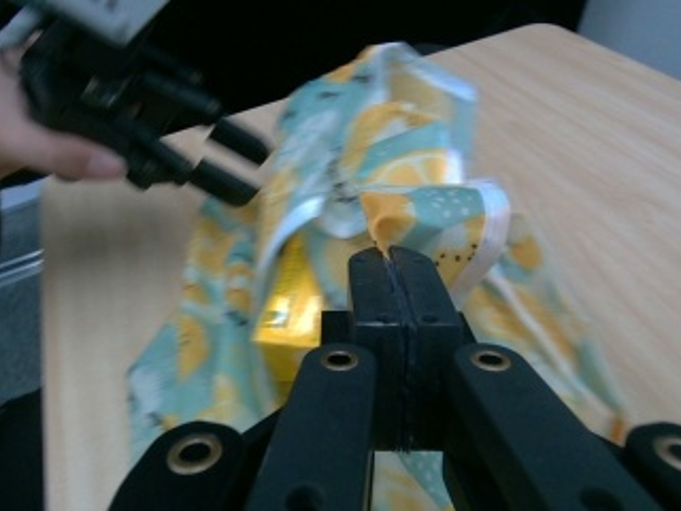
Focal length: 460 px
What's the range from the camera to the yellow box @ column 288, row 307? Approximately 16.5 cm
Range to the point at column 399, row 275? Approximately 9.8 cm
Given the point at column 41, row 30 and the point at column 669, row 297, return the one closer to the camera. The point at column 41, row 30
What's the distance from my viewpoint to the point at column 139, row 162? Approximately 26.7 cm
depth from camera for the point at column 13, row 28 Approximately 23.1 cm
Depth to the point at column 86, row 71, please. Approximately 23.5 cm
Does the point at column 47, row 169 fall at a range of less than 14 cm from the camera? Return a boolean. False
